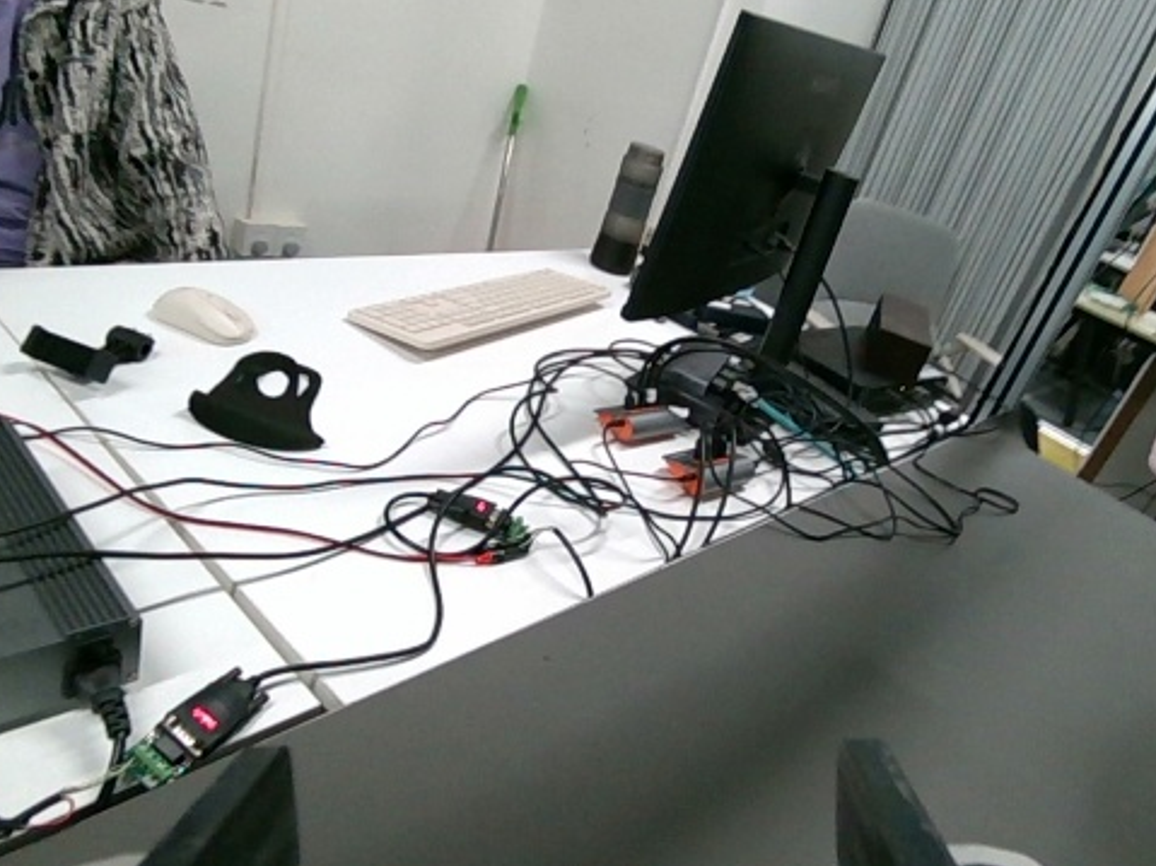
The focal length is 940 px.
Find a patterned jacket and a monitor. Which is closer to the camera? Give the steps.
Patterned jacket: pixel (124, 191), depth ≈ 138.4 cm
Monitor: pixel (790, 88), depth ≈ 98.0 cm
Compare the depths: 98.0 < 138.4
Answer: monitor
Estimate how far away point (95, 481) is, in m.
0.727
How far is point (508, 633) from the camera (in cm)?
72.4
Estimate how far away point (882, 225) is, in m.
2.365
